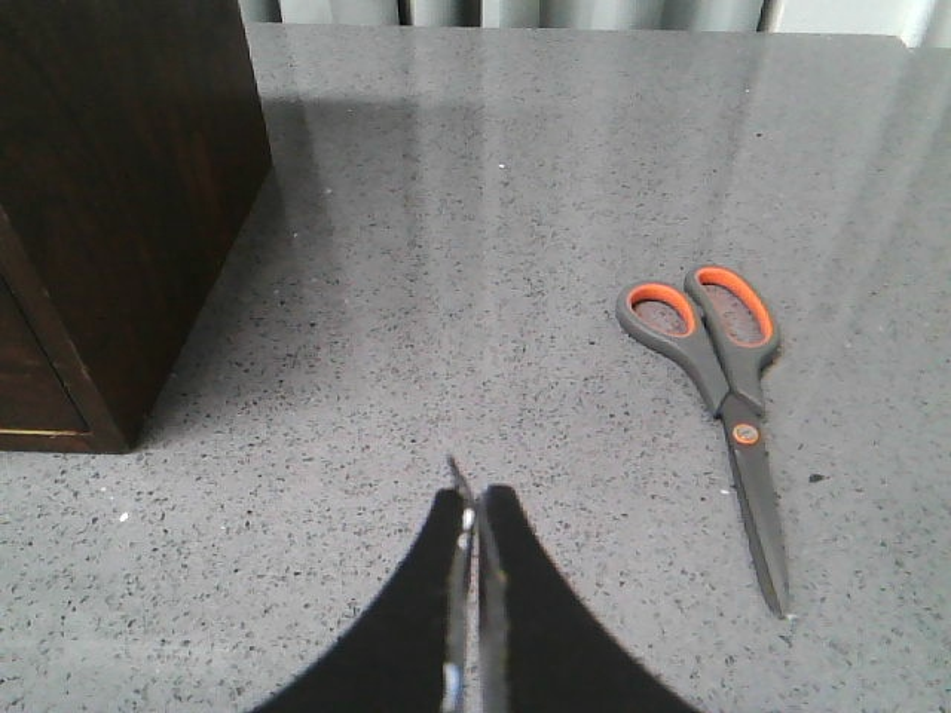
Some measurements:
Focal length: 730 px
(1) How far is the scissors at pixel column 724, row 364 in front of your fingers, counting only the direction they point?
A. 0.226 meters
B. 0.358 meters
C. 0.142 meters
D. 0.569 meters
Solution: A
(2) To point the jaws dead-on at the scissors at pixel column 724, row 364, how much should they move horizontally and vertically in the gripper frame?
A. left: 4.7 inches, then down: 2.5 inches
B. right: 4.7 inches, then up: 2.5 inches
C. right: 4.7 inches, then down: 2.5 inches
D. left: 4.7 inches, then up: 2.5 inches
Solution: C
